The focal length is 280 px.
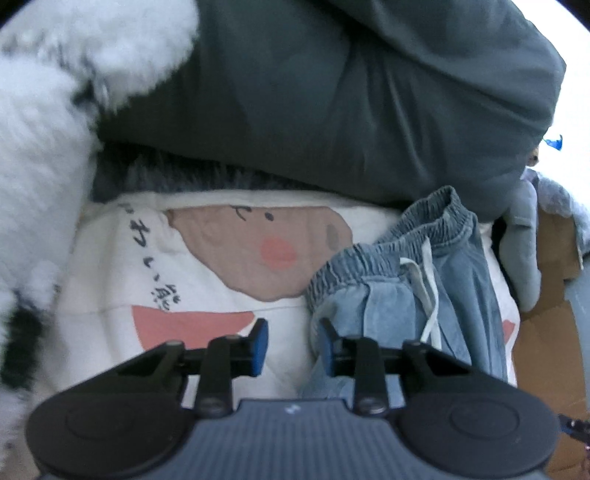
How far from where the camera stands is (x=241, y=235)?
0.805 ft

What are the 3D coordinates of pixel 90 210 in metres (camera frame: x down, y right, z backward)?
(-0.029, -0.158, -0.160)

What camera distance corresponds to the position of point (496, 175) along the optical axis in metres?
0.37

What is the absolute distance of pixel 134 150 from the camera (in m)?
0.22

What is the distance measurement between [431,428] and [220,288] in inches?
7.49

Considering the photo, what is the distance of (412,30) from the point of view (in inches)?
7.45

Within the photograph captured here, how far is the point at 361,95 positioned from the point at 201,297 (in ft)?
0.80

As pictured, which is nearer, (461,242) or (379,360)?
(379,360)

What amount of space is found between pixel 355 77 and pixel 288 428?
281mm

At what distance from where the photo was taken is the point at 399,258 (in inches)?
12.08

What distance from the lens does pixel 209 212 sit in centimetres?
23.7

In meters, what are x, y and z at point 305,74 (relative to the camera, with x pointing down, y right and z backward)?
(-0.154, 0.007, -0.203)

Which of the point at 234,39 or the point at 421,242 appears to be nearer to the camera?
the point at 234,39

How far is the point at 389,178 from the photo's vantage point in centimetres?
32.8

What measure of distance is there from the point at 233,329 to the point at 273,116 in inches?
7.32

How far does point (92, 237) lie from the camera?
14.6 centimetres

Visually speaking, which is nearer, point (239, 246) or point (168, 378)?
point (168, 378)

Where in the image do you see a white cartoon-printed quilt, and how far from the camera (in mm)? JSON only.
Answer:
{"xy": [192, 266], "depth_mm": 203}

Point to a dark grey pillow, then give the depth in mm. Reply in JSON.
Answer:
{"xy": [332, 96], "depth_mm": 229}
